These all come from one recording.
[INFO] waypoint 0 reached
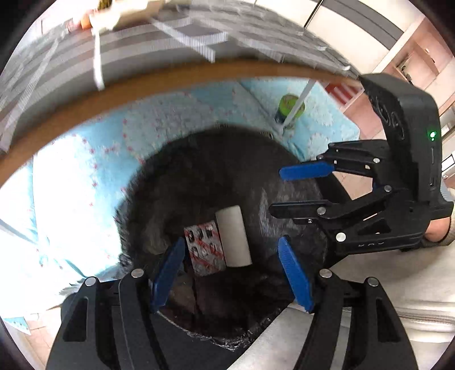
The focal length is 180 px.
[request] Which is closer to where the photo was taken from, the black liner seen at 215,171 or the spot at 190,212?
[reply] the black liner seen at 215,171
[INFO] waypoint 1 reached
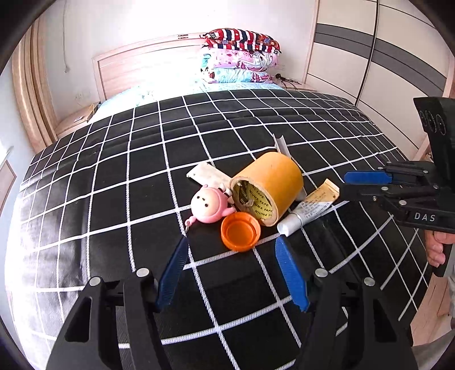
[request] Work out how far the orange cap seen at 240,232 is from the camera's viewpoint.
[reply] ~13.1 cm
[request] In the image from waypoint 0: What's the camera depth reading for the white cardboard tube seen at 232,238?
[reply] ~28.4 cm
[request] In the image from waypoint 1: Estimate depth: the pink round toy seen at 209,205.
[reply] ~12.9 cm
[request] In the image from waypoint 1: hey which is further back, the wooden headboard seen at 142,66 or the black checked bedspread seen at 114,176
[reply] the wooden headboard
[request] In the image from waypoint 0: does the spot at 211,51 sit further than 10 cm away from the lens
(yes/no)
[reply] no
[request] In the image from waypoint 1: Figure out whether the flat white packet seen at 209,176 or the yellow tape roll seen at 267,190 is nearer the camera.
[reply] the yellow tape roll
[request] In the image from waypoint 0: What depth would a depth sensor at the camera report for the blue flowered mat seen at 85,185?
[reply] ~24.2 cm
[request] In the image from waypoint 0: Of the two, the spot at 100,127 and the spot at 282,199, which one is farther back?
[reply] the spot at 100,127
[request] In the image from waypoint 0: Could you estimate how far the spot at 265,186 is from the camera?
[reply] ~24.8 cm
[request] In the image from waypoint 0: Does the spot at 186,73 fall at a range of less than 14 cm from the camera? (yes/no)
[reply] yes
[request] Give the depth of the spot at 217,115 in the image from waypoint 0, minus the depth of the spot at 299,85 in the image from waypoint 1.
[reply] -123.4 cm
